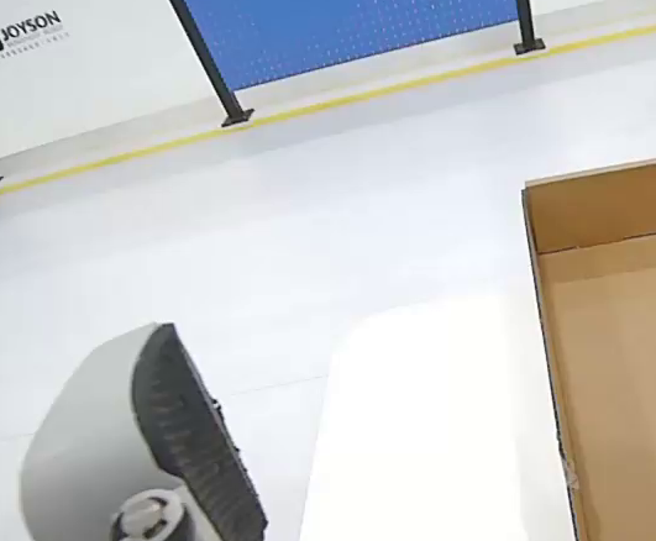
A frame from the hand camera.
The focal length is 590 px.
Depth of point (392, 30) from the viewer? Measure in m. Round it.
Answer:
2.6 m
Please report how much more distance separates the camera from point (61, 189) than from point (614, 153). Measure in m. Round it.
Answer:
1.3 m
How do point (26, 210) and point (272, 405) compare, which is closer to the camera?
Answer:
point (272, 405)
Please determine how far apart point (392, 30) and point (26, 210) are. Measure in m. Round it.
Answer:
1.8 m
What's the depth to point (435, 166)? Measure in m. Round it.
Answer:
2.0 m
